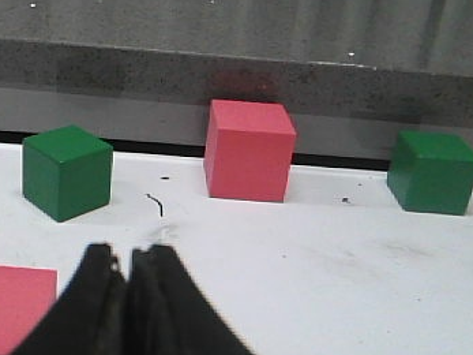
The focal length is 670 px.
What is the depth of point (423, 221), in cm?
51.7
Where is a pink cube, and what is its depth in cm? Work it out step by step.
Pixel: (252, 135)
Edge pixels: (246, 198), (253, 102)
Apparent span = √((253 - 246)² + (198 - 102)²) = 96 px
True span ≈ 7.8 cm
Depth = focal length × true span / apparent span = 670 × 7.8 / 96 = 54.4 cm
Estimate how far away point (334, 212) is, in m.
0.52
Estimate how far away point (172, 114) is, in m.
0.58
